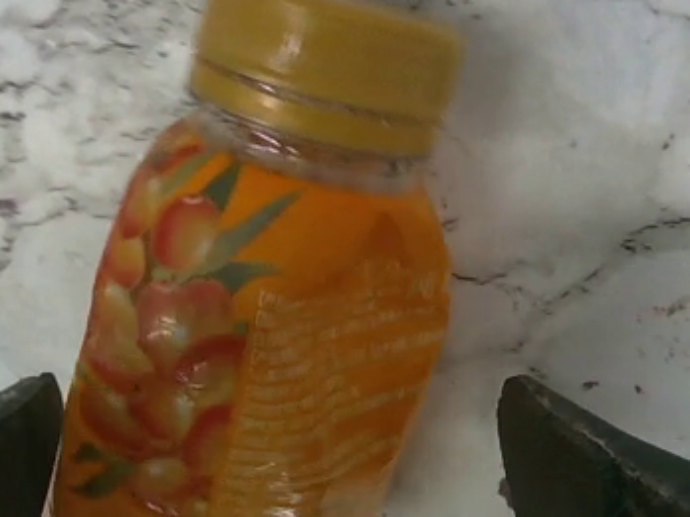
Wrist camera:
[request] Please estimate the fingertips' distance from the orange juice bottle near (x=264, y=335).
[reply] 4.1 centimeters.
